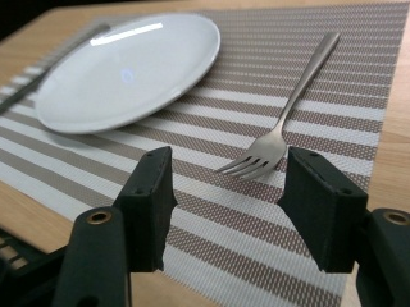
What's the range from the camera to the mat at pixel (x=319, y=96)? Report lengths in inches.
8.1 inches.

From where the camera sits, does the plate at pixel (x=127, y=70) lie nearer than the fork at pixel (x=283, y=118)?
No.

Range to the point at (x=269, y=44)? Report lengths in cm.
27.0 centimetres.

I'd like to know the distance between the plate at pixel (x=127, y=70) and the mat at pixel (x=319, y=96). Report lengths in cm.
20.1 centimetres.

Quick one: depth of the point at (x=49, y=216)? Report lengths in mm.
201 millimetres.

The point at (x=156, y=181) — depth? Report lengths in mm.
78 millimetres.

